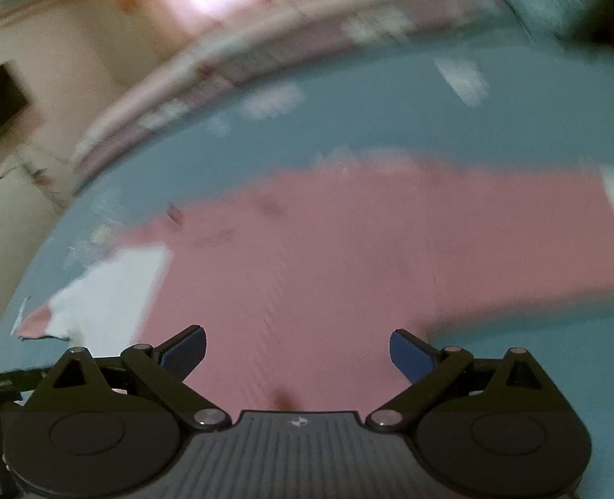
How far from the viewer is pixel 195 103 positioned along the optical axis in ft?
2.699

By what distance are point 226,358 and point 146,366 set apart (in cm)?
16.1

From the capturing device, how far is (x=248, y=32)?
0.654 metres

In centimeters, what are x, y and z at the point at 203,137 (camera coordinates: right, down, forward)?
(-24.1, -26.4, 64.1)

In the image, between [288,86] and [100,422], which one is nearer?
[100,422]

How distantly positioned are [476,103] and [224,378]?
16.60 inches

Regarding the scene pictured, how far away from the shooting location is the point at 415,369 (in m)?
0.106

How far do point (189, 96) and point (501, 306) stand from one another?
3.207 feet

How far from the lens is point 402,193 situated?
248 millimetres

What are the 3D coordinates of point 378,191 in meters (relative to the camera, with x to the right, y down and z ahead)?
(0.065, -0.052, 0.263)

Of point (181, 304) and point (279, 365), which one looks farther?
point (181, 304)

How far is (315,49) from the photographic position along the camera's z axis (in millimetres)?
656

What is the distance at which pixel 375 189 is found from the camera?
26.8 cm

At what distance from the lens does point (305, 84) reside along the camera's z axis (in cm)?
59.5

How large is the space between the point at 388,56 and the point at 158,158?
625 mm

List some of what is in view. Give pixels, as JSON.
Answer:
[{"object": "cream wall", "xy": [47, 44]}]

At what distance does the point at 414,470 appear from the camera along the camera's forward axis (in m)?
0.039
